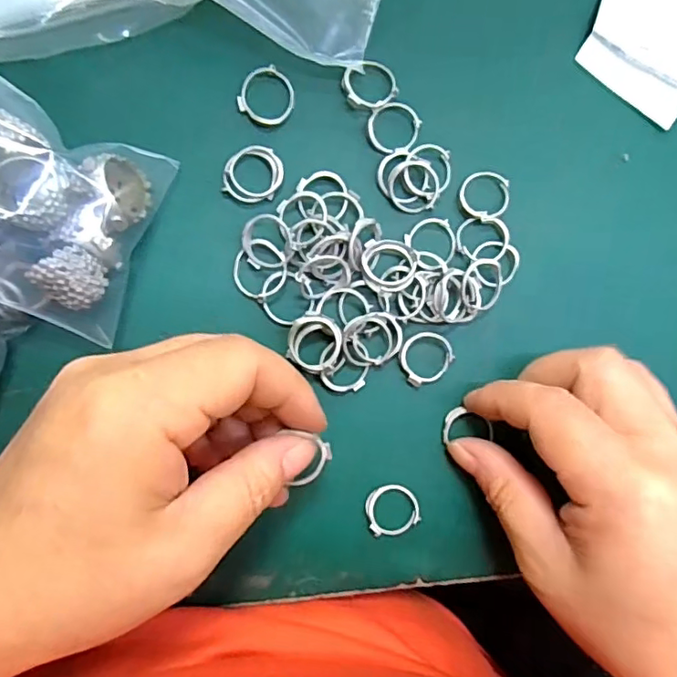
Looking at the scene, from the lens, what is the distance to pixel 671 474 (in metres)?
0.177

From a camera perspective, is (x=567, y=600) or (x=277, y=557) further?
(x=277, y=557)

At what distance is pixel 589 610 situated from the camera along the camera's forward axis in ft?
0.605

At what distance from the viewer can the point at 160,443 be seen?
0.145 m

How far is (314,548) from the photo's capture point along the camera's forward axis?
0.758 feet

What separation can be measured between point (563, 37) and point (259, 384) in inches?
8.07

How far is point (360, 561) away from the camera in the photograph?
233 mm

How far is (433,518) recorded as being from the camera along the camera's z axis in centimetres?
23.8

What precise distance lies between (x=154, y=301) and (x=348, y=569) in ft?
0.443

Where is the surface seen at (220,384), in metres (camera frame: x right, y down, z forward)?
(-0.033, 0.013, 0.156)

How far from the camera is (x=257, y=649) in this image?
206mm

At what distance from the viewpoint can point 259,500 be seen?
17.2 cm

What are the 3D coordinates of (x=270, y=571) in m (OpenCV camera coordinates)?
(-0.028, 0.095, 0.229)

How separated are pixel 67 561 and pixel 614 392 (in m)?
0.177

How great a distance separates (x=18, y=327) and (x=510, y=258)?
7.77 inches

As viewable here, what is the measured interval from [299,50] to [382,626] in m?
0.239

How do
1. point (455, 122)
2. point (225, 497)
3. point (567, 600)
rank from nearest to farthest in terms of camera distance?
point (225, 497), point (567, 600), point (455, 122)

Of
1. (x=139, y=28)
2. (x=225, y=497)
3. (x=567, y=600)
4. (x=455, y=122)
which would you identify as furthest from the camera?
(x=455, y=122)

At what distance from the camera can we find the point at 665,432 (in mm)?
192

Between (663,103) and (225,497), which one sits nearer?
(225,497)

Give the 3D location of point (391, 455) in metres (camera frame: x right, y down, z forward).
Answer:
(0.022, 0.049, 0.234)

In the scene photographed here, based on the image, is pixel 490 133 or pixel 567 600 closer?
pixel 567 600
